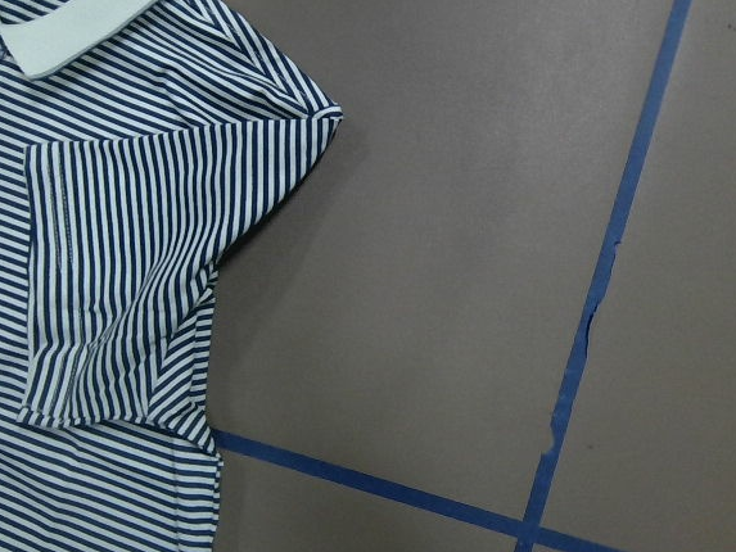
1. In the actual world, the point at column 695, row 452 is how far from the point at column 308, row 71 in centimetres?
32.0 cm
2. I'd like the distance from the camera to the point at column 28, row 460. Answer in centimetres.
33.7 cm
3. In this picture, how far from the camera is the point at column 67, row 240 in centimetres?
35.0 cm
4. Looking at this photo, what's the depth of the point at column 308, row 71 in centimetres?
36.1 cm
